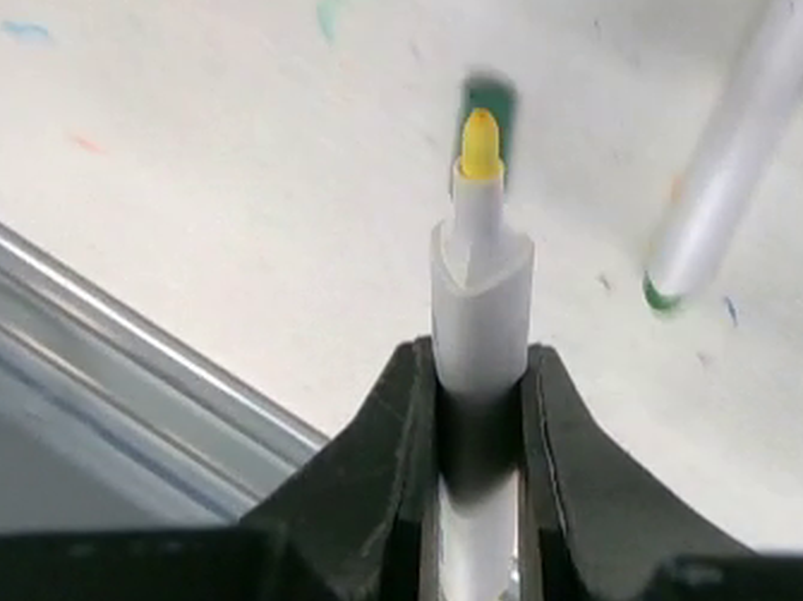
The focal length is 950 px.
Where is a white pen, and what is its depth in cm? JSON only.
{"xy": [749, 118], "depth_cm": 20.1}
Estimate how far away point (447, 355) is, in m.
0.128
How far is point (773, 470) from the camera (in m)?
0.246
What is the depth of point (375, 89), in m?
0.240
